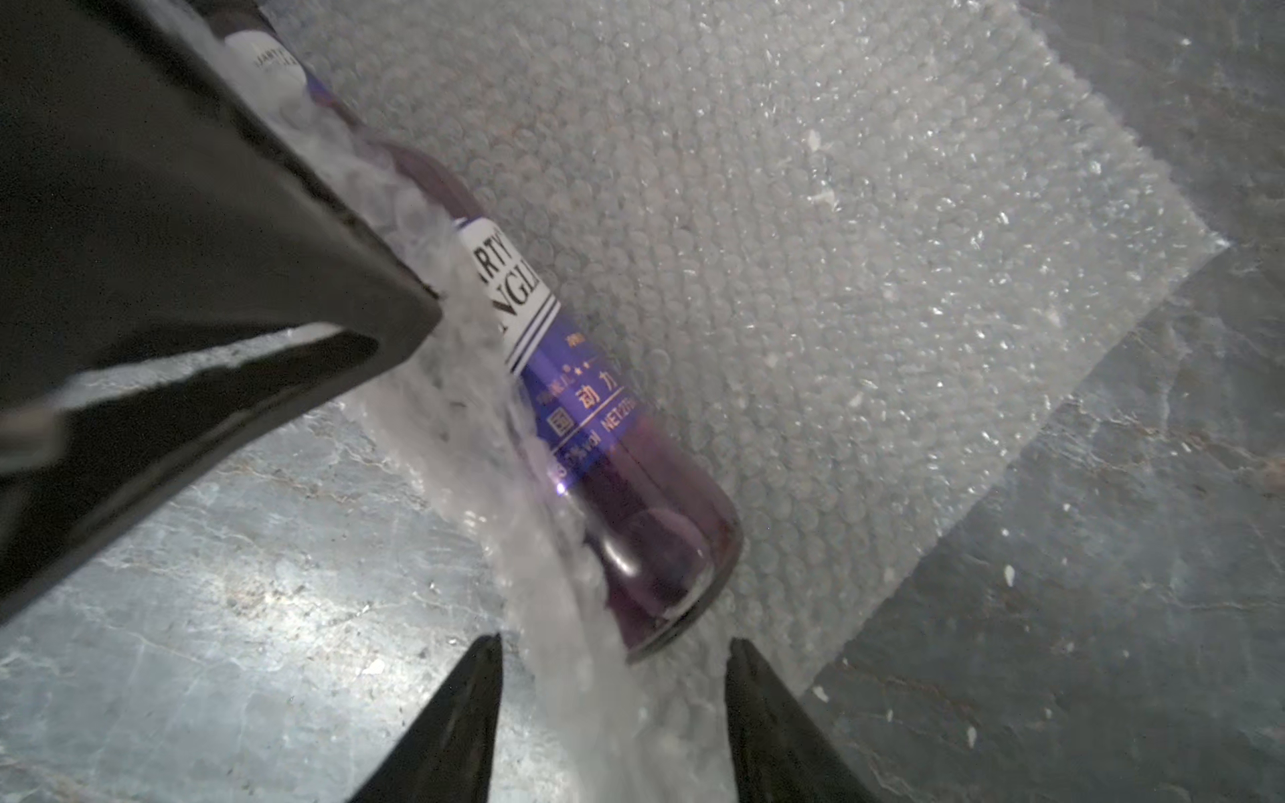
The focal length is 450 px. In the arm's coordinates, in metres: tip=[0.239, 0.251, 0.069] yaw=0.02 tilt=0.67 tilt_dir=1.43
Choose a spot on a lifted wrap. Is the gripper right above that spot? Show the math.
Lifted wrap: pixel (834, 278)
Going straight down, the gripper lands at: (603, 598)
Gap right in the image: about 0.090 m
Gap up in the image: about 0.112 m
Image right, in the arm's axes = (cos(yaw), sin(yaw)) = (cos(0.02), sin(0.02)) = (1.000, 0.020)
Image up, in the arm's axes = (-sin(yaw), cos(yaw)) = (-0.020, 1.000)
Move = gap right * image right + gap up * image up = 0.090 * (1.000, 0.020) + 0.112 * (-0.020, 1.000) = (0.088, 0.114) m
Goal = tip + move = (0.239, 0.251) + (0.088, 0.114) = (0.327, 0.365) m
Distance to move = sqrt(0.088^2 + 0.114^2) = 0.144 m
Lined up (within 0.02 m)? 0.144 >= 0.02, so no
